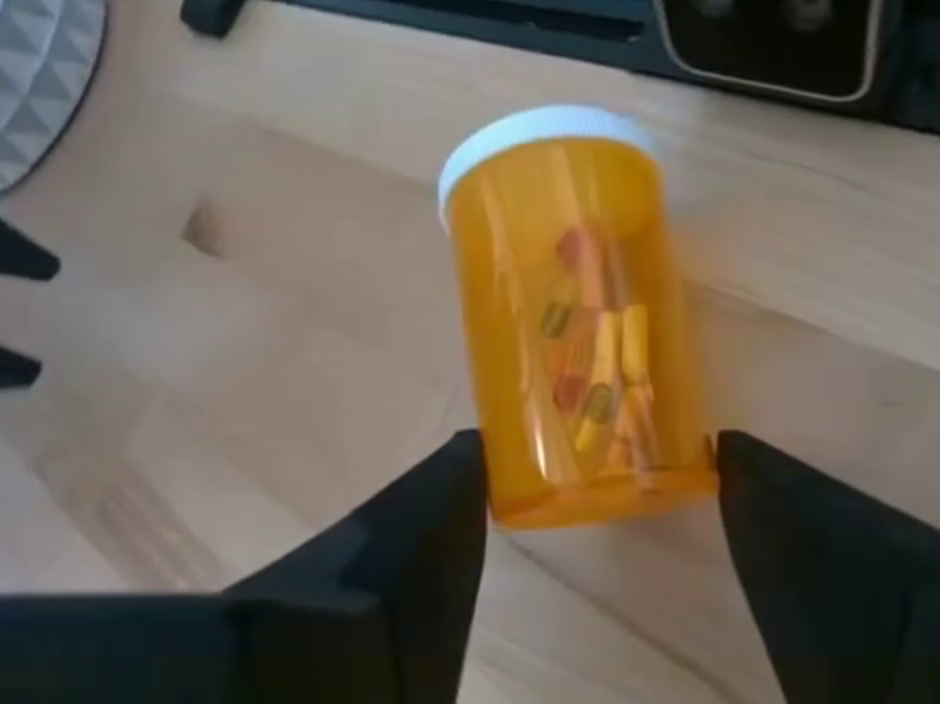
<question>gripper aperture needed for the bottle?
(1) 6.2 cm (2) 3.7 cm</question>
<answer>(2) 3.7 cm</answer>
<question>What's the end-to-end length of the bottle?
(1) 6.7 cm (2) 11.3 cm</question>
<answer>(1) 6.7 cm</answer>
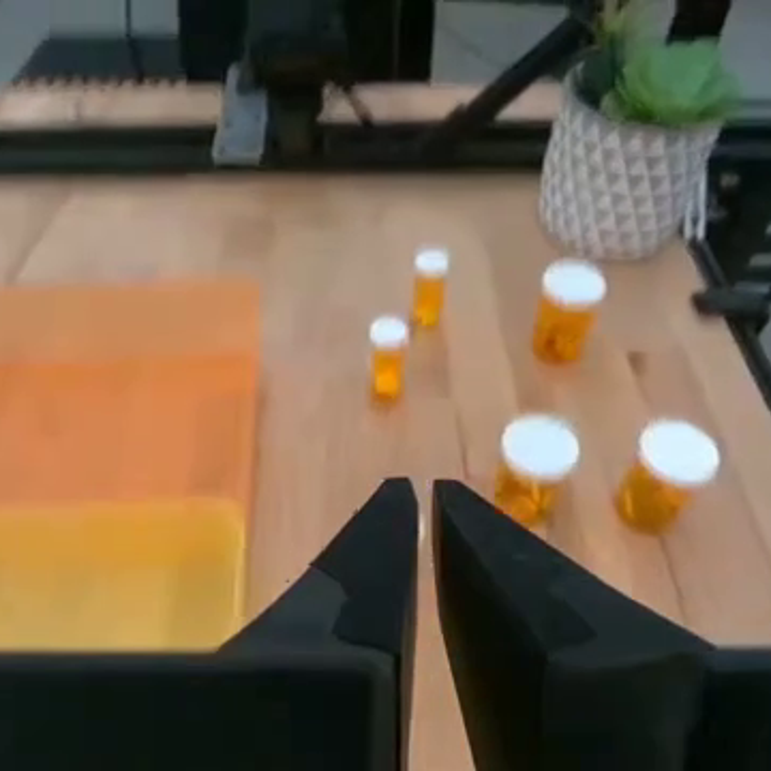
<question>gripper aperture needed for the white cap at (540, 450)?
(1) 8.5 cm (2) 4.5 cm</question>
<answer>(2) 4.5 cm</answer>
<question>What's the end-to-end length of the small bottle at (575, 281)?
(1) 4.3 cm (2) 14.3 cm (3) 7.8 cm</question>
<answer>(3) 7.8 cm</answer>
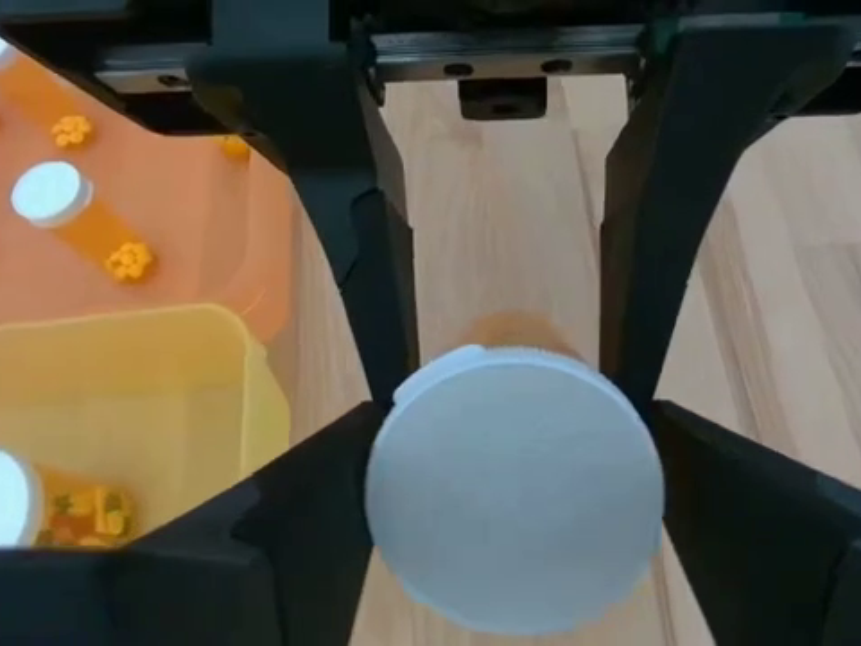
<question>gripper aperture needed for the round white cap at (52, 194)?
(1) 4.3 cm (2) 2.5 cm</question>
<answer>(2) 2.5 cm</answer>
